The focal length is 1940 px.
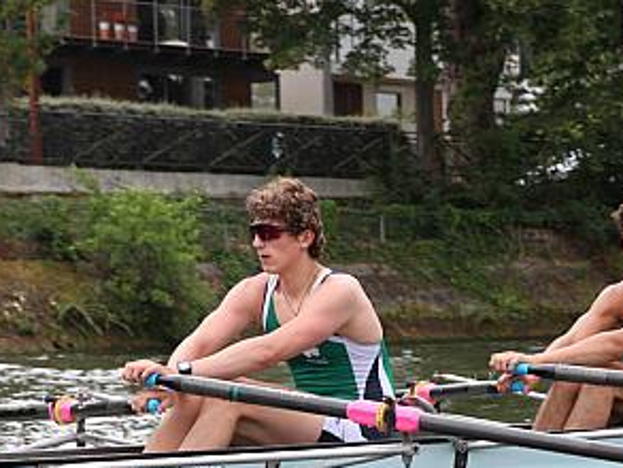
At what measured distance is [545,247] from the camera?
33.8 meters

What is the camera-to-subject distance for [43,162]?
111ft

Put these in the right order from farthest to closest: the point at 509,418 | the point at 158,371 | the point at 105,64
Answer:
the point at 105,64, the point at 509,418, the point at 158,371

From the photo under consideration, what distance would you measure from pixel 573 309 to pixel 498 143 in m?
3.71

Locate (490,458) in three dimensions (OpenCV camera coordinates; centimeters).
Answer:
(98, 123, 1064)

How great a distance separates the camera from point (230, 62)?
162ft

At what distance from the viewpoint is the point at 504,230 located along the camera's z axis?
33.6m

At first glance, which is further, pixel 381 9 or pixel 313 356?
pixel 381 9

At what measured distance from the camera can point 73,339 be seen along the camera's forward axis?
88.1 feet

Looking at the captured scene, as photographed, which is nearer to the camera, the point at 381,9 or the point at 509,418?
the point at 509,418

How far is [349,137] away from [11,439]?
2235 centimetres

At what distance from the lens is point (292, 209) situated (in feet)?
31.8

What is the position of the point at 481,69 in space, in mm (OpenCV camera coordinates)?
(2890, -2800, 33066)

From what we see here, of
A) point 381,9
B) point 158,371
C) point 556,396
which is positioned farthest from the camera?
point 381,9

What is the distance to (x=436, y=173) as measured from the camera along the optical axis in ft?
114

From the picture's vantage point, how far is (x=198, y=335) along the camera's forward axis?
10.2 meters

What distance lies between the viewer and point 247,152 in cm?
3608

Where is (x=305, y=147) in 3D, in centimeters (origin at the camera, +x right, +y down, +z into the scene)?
(-12, -160, 3644)

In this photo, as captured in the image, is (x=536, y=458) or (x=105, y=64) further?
(x=105, y=64)

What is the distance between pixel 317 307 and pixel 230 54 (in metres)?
39.4

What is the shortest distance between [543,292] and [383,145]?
5334mm

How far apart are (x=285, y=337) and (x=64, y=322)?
57.6ft

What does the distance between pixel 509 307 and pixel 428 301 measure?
4.49 feet
